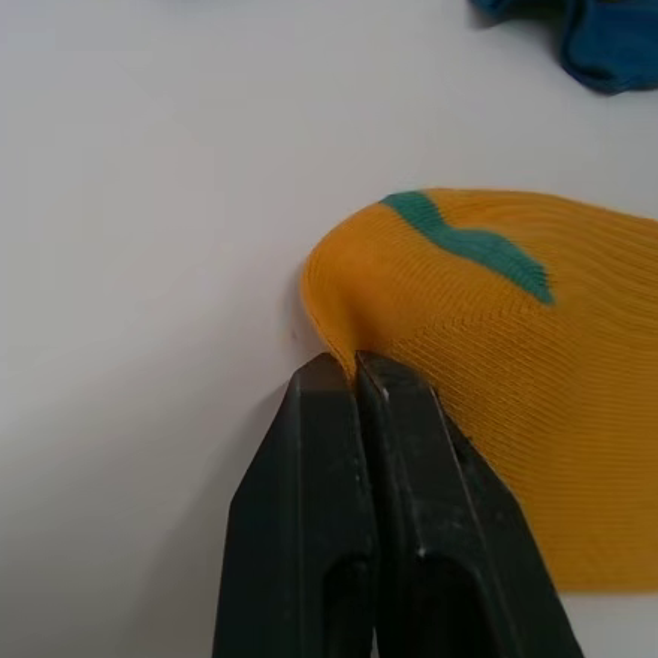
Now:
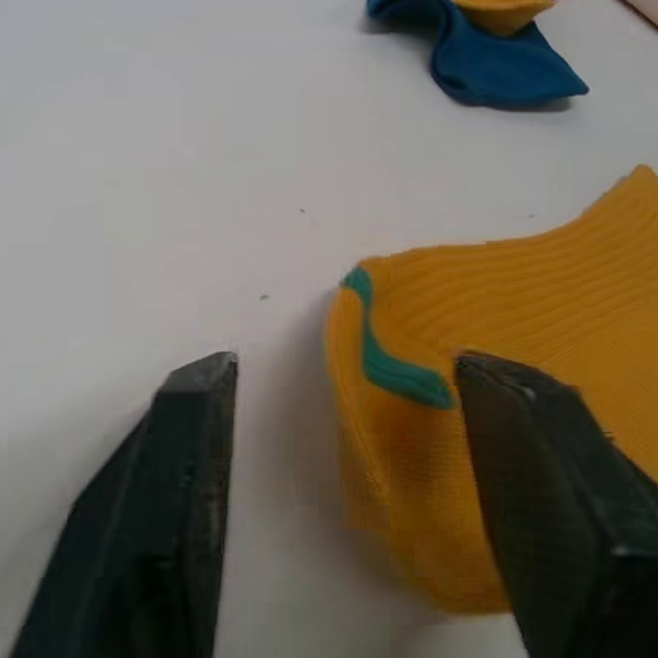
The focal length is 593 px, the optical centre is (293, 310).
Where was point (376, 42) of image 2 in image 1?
[492, 36]
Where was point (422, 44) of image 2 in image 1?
[542, 29]
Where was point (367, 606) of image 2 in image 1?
out of view
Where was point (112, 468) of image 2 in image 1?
on the gripper
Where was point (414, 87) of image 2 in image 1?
[556, 86]
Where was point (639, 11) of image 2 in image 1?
out of view
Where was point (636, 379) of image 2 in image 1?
out of view
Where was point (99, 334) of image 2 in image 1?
hidden
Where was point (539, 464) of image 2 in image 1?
on the gripper
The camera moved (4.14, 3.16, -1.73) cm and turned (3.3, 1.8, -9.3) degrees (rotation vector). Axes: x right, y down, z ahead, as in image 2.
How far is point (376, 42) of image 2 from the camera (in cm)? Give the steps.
Match in image 1: (492, 36)
Lens distortion: small
Corrected for the turn = (492, 36) rotated by (-3.3, -1.8, 9.3) degrees = (505, 112)
Parallax in x = 505 - 376 = 129 px
Pixels from centre = 505 - 293 = 212 px
Depth = (focal length * move right - pixels from centre * move ahead) / parallax = (593 * 4.14 - 212 * (-1.73)) / 129 = (2455.02 - (-366.76)) / 129 = 2821.78 / 129 = 21.9 cm
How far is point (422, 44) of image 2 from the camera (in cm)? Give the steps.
Match in image 1: (542, 29)
Lens distortion: small
Corrected for the turn = (542, 29) rotated by (-3.3, -1.8, 9.3) degrees = (553, 113)
Parallax in x = 553 - 422 = 131 px
Pixels from centre = 553 - 293 = 260 px
Depth = (focal length * move right - pixels from centre * move ahead) / parallax = (593 * 4.14 - 260 * (-1.73)) / 131 = (2455.02 - (-449.8)) / 131 = 2904.82 / 131 = 22.2 cm
